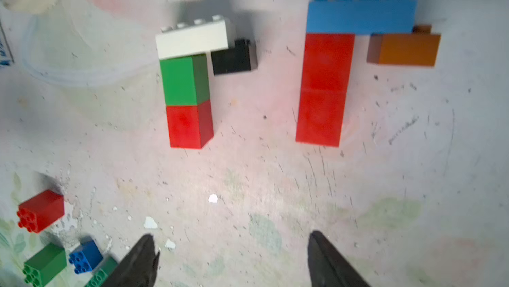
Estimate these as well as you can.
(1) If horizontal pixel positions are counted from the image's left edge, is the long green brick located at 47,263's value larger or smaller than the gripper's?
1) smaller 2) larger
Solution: 1) smaller
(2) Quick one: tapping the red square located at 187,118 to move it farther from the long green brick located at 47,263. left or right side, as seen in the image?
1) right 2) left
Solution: 2) left
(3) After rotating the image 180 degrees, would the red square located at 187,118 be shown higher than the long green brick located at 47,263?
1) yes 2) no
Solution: 2) no
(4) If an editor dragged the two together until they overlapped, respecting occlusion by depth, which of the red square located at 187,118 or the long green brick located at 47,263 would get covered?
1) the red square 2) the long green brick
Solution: 2) the long green brick
